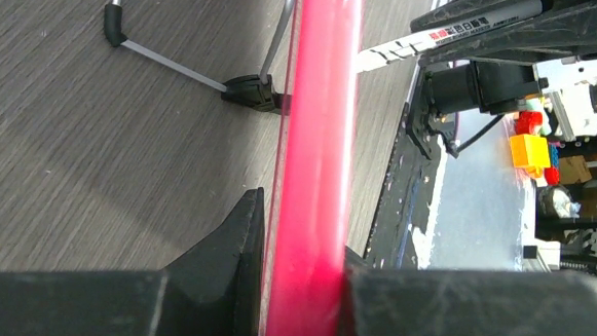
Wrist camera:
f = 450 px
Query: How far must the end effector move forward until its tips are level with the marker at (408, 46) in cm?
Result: 9.3
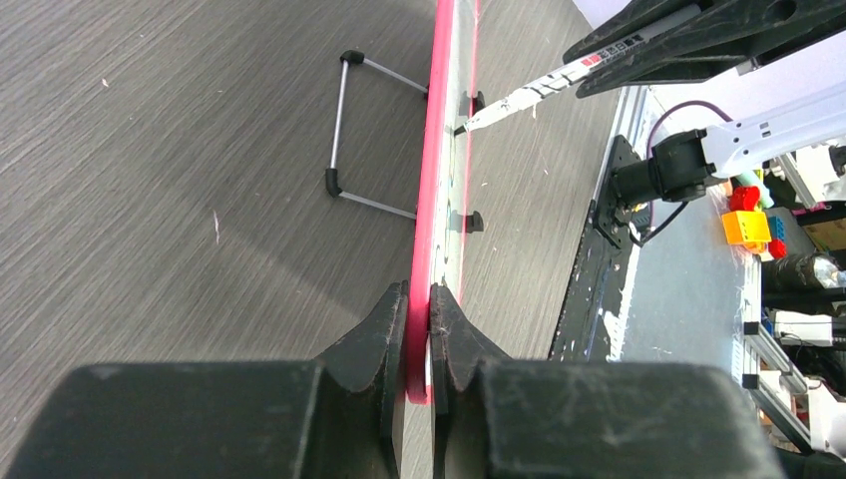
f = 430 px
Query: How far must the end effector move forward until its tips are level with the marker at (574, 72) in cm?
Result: 10.7
